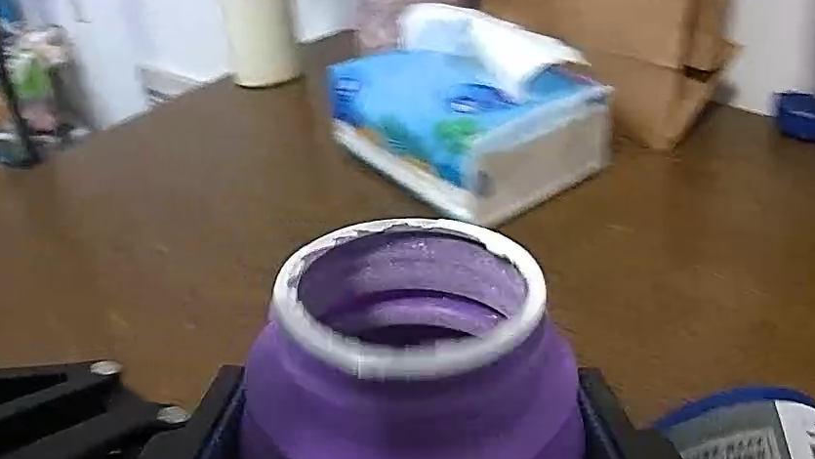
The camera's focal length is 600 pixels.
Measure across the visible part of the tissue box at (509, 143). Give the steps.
Actual size ~ 16.4 cm
Endpoints: (333, 122), (609, 155)
Size in the image = sqrt((609 - 333)**2 + (155 - 122)**2) = 278 px
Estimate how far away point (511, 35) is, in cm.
28.9
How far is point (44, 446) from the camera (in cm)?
10.6
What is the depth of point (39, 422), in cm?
11.6
